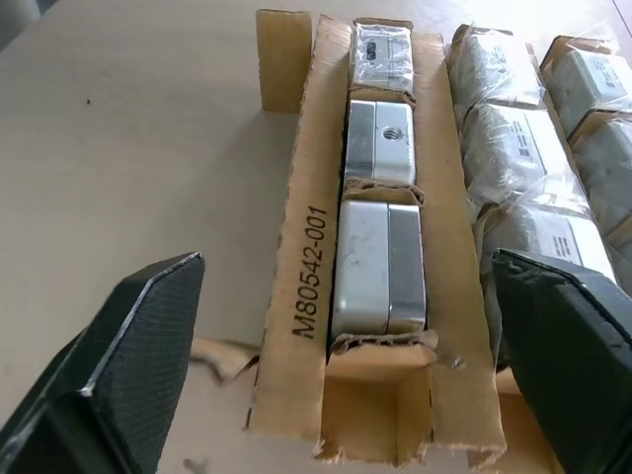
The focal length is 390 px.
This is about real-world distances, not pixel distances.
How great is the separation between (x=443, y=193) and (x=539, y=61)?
176mm

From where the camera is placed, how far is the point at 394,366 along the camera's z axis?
0.107 meters

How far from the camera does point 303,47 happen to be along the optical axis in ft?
0.610

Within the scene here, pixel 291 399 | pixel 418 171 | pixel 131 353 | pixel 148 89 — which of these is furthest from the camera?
pixel 148 89

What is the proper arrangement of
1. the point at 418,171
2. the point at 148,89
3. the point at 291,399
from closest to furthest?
the point at 291,399
the point at 418,171
the point at 148,89

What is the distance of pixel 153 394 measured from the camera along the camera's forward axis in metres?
0.068

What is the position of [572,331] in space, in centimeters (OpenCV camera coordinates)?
(4.5, 1.7, 6.6)

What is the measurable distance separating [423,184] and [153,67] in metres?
0.169

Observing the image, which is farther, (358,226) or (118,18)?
(118,18)

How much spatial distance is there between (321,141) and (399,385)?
91 mm

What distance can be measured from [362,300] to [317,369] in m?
0.022

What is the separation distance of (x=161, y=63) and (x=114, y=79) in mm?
27

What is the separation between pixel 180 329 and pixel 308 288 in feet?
0.141

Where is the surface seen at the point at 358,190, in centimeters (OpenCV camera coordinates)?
(1.5, -1.4, 12.4)

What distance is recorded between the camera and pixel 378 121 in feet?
0.466

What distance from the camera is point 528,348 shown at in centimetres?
7.9

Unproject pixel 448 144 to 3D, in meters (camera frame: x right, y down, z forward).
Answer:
(0.053, -0.035, 0.152)

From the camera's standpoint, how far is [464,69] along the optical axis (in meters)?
0.167

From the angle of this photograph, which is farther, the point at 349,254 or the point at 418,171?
the point at 418,171

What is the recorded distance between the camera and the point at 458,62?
0.174 metres

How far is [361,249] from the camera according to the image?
11.0 cm

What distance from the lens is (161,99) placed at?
205 mm
